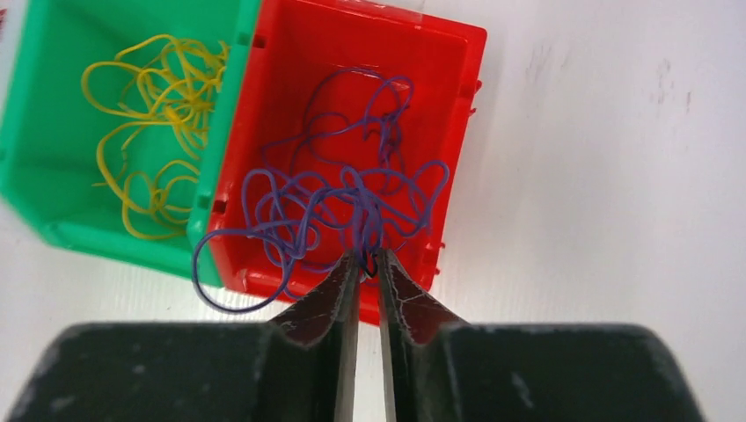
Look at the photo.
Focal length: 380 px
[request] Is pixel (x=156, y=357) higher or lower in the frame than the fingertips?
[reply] lower
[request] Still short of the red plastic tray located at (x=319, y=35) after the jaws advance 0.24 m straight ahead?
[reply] no
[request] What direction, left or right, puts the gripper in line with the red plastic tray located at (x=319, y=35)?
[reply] left
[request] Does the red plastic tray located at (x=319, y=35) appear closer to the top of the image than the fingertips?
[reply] yes
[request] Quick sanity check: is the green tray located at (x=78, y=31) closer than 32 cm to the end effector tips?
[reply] yes
